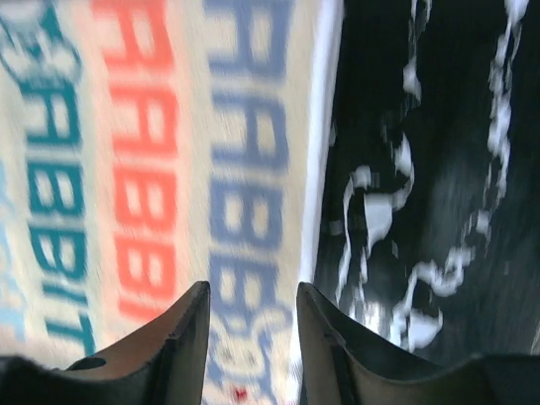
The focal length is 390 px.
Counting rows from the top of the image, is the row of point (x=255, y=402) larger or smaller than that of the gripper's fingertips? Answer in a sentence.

The row number is larger for point (x=255, y=402).

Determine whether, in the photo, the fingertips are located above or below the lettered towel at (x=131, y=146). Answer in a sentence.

The fingertips appear below the lettered towel at (x=131, y=146) in the photo.

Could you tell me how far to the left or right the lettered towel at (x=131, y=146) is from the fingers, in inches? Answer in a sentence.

Laterally, the lettered towel at (x=131, y=146) lies away from the gripper tips by 2.6 in left.

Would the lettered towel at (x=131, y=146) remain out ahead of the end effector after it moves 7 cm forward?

Yes.

